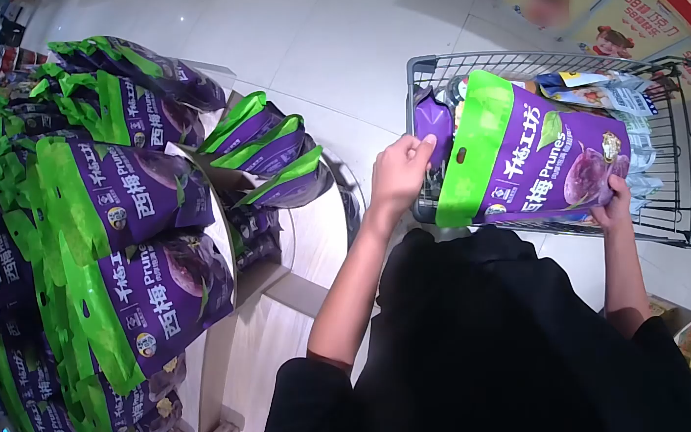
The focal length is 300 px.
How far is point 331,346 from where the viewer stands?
373 mm

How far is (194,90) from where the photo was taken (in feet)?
1.641

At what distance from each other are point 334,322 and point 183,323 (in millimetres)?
212

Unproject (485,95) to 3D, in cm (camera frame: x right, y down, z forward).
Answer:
(14.3, -12.7, 27.2)

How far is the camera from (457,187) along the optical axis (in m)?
0.350

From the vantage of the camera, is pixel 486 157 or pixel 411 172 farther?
pixel 411 172

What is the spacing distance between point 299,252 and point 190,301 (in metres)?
0.458

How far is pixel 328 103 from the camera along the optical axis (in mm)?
1292

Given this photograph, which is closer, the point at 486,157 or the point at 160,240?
the point at 486,157

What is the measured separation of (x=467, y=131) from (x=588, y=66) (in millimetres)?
540

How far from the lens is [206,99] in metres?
0.559

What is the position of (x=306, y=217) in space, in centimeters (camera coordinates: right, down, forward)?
(-10.7, 0.4, 81.3)

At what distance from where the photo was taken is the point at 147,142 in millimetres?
452

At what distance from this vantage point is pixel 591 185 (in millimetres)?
309

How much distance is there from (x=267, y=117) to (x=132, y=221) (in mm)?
384

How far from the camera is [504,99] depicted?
266mm

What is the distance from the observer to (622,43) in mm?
751

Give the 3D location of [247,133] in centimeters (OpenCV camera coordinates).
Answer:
(-21.4, -17.4, 60.6)

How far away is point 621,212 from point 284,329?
0.689 m

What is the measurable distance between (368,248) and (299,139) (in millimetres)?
327
